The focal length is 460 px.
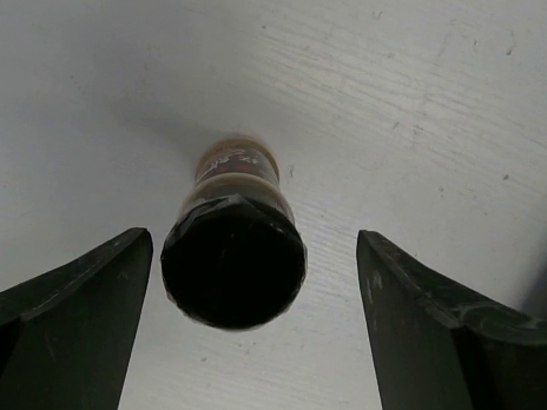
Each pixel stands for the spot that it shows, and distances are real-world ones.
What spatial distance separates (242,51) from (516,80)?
0.445 feet

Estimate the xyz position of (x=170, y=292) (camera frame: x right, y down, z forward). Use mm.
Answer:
(-29, 25, 130)

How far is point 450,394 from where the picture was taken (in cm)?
7.4

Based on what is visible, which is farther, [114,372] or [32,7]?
[32,7]

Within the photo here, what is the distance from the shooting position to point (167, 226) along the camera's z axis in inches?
9.27

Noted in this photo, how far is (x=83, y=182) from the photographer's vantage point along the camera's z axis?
225mm

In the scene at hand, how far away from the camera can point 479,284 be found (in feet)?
0.850

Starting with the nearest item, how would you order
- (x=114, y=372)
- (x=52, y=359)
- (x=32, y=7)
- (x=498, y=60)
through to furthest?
(x=52, y=359) < (x=114, y=372) < (x=32, y=7) < (x=498, y=60)

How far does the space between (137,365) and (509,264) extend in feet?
0.701

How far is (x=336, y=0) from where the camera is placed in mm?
208

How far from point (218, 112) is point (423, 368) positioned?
162mm

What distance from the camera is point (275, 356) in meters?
0.263

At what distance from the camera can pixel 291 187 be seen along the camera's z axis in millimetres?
234

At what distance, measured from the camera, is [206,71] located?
0.214m

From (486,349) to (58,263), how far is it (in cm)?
22.4

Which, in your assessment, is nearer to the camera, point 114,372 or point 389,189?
point 114,372

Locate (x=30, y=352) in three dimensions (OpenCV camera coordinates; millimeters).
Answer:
(-41, 25, 77)

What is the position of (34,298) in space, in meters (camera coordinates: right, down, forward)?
(-0.046, 0.018, 0.088)

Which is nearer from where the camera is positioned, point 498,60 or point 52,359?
point 52,359

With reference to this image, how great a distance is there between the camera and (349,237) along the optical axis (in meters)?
0.245

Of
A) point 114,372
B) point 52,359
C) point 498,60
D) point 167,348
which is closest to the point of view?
point 52,359

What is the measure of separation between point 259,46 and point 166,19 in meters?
0.044

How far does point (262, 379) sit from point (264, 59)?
17.6cm
